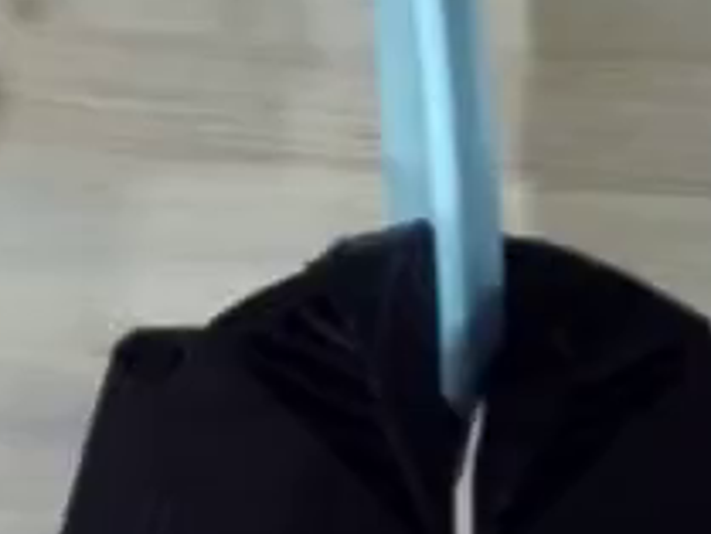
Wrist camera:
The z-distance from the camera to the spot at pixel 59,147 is 18.1 inches.
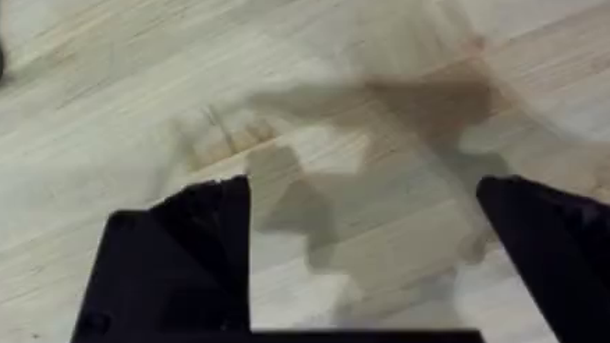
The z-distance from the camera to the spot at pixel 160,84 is 15.4 inches.
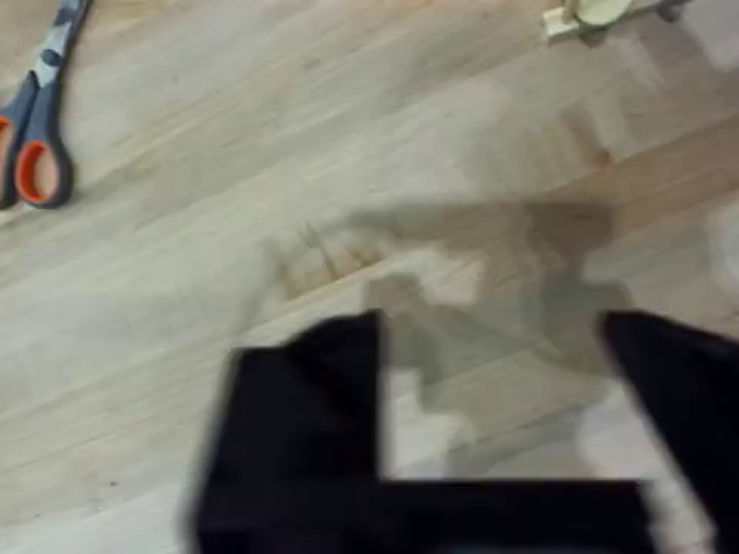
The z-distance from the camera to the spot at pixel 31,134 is 16.1 inches.
